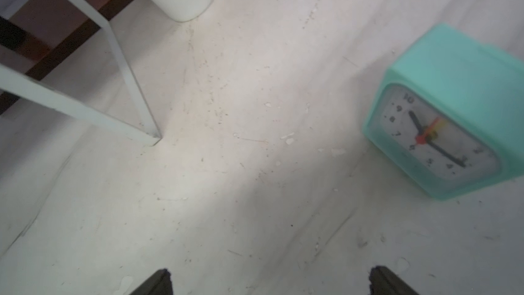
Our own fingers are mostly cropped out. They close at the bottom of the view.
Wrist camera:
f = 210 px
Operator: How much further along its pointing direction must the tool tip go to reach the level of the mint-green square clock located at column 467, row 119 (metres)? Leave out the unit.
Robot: 0.012
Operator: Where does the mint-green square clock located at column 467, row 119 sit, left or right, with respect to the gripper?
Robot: right
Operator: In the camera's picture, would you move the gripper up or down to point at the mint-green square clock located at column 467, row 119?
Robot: up
